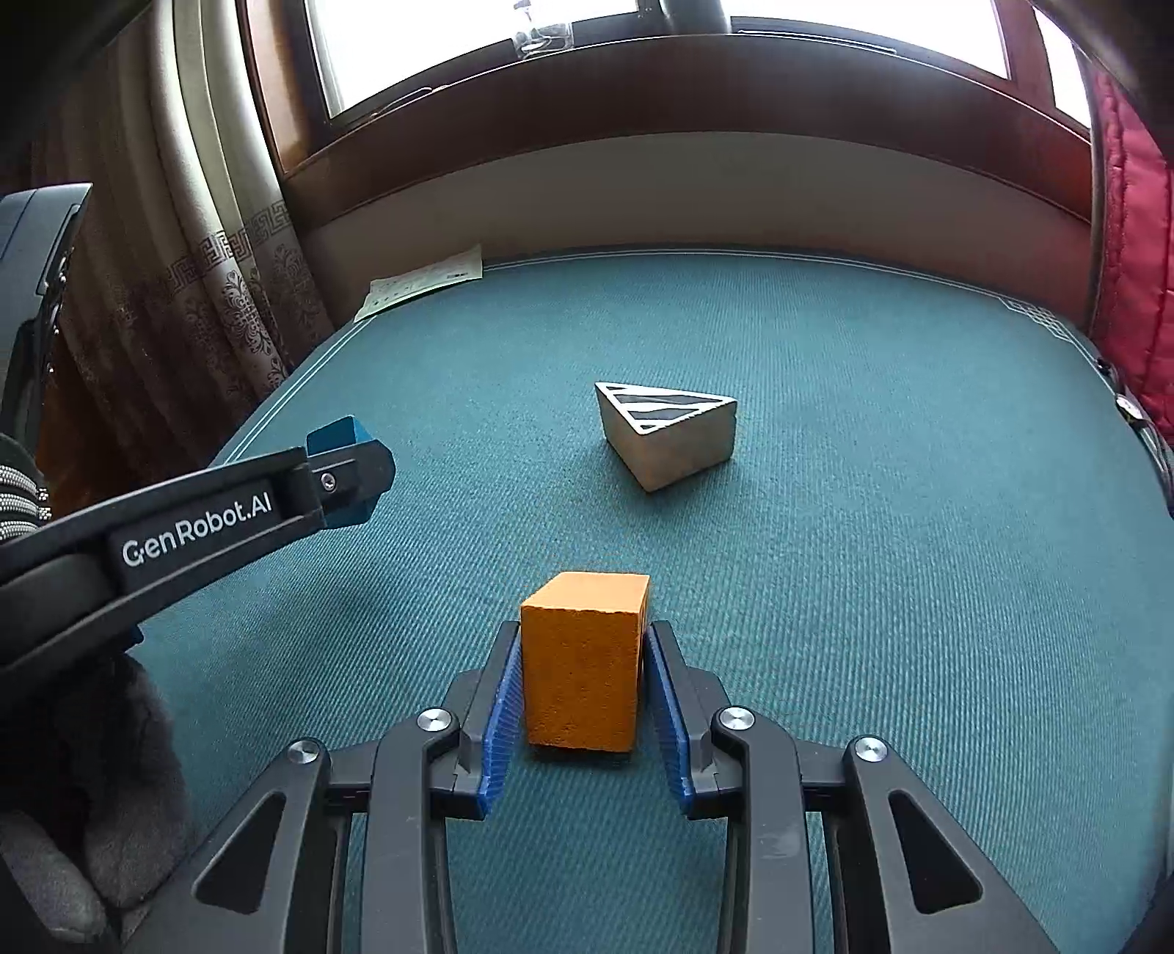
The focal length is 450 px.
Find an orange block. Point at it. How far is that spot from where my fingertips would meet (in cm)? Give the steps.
Where the fingertips would meet: at (594, 640), depth: about 12.9 cm
Orange block: at (582, 661), depth: about 10.4 cm
Ahead = object depth - fingertip depth = 10.4 - 12.9 = -2.5 cm
Right of the fingertips: about -0.3 cm
Down from the fingertips: about -0.2 cm
Distance = sqrt(ahead^2 + right^2 + down^2) = sqrt((-2.5)^2 + (-0.3)^2 + (-0.2)^2) = 2.5 cm
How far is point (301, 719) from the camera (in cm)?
13.3
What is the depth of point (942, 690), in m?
0.101
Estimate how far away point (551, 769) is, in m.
0.114
